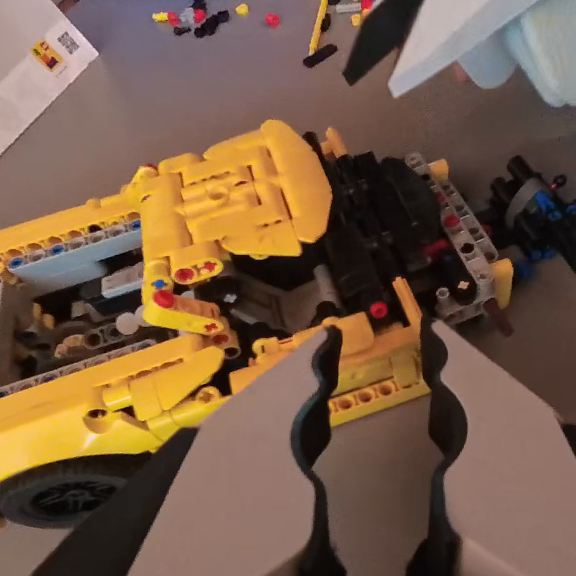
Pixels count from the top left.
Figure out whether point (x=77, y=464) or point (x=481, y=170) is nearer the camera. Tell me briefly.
Point (x=77, y=464), I think.
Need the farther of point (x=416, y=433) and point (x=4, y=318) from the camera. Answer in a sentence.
The farther one is point (x=4, y=318).
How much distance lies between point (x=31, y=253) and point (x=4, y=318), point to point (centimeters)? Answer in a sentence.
It comes to 3.1 centimeters.
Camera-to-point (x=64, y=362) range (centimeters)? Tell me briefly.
About 19.9 centimeters.
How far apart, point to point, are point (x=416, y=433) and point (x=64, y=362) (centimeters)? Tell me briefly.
Roughly 13.2 centimeters.
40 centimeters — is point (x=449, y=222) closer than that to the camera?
yes
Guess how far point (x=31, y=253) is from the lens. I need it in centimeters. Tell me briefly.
Estimated at 22.4 centimeters.
